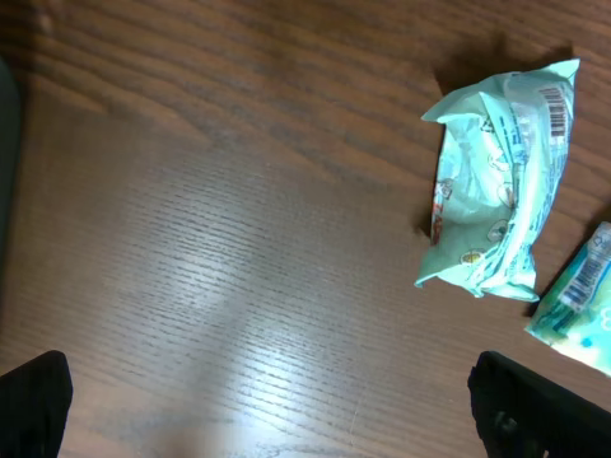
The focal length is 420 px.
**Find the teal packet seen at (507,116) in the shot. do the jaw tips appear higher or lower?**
lower

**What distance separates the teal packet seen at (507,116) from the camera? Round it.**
approx. 18 centimeters

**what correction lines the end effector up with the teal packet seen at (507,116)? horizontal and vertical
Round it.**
right: 11 centimeters, up: 4 centimeters

